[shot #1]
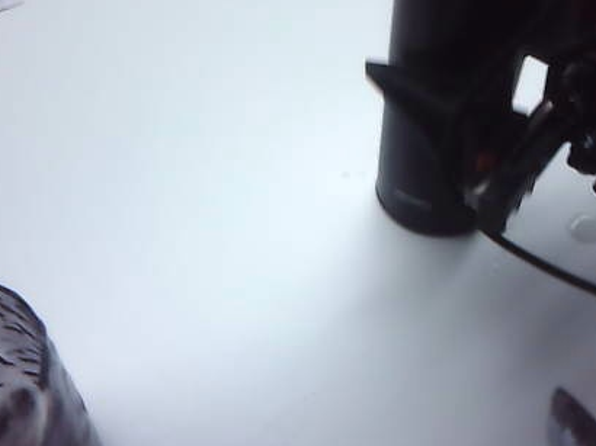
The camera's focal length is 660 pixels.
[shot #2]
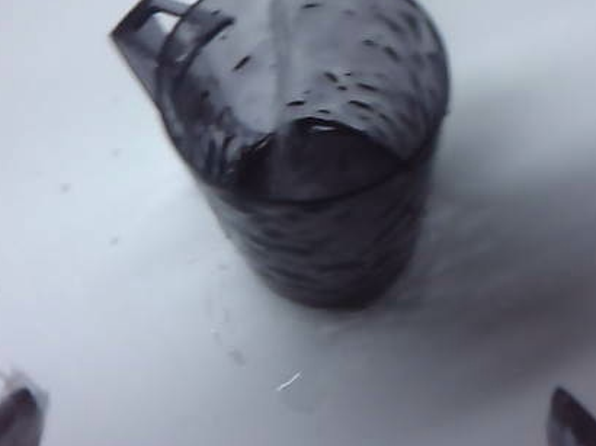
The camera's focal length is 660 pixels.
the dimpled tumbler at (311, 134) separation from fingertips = 0.165m
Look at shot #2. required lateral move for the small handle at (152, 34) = left
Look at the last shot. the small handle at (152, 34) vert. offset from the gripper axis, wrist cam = up: 0.014m
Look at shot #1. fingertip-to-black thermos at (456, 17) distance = 0.194m
